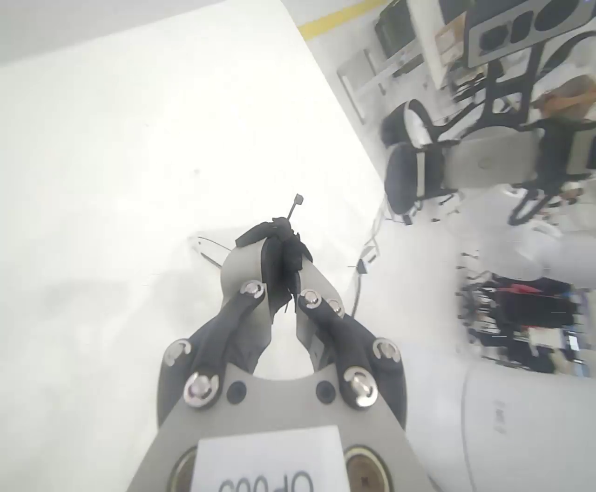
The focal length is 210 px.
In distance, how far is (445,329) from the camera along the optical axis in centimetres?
277.9

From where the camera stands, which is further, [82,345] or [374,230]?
[374,230]

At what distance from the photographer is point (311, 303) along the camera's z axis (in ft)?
0.293

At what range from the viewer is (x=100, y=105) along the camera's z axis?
0.858ft

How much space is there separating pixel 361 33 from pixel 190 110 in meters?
2.782

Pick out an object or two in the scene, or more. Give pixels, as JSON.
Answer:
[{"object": "black zip tie", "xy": [299, 199]}]

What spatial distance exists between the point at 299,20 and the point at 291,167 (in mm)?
1888

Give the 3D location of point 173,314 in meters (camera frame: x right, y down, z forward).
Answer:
(-0.154, 0.096, 0.284)

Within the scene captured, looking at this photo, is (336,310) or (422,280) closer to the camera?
(336,310)

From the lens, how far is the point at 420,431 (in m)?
0.321

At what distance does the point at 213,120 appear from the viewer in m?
0.352

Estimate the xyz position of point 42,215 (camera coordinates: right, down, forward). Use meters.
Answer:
(-0.260, -0.031, 0.222)

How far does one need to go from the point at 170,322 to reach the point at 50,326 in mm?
111

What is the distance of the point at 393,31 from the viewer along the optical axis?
2145 mm

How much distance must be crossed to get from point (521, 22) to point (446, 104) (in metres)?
4.828

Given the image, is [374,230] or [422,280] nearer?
[374,230]

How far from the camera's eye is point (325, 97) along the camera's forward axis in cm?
55.3

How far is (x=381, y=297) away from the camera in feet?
6.163
